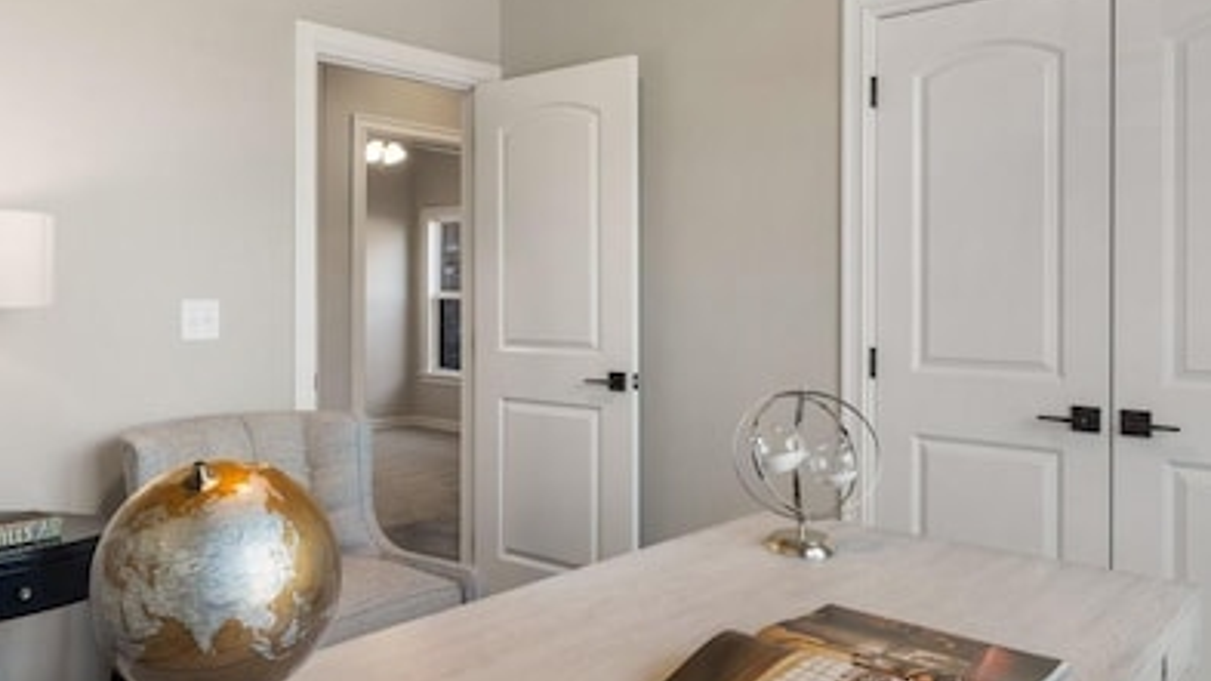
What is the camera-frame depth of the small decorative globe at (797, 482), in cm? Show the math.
Opposite edges: (804, 388), (804, 559)
Physical size parallel to the image plane ≈ 30.1 cm
Size in the image = 559 - 388 = 171 px
Focal length ≈ 1000 px
Distance = focal length × physical size / size in the image = 1000 × 30.1 / 171 = 176.0 cm
